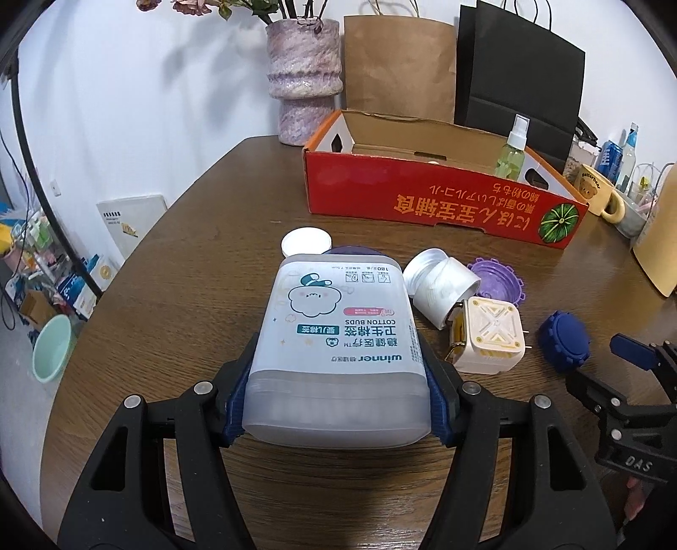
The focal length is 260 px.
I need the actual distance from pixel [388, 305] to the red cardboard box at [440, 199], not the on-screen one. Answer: Roughly 17.1 cm
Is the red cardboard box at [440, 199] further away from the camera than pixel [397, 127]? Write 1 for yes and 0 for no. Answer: 0
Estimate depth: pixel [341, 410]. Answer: Roughly 7.0 cm
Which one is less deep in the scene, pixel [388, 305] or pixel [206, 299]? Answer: Pixel [388, 305]
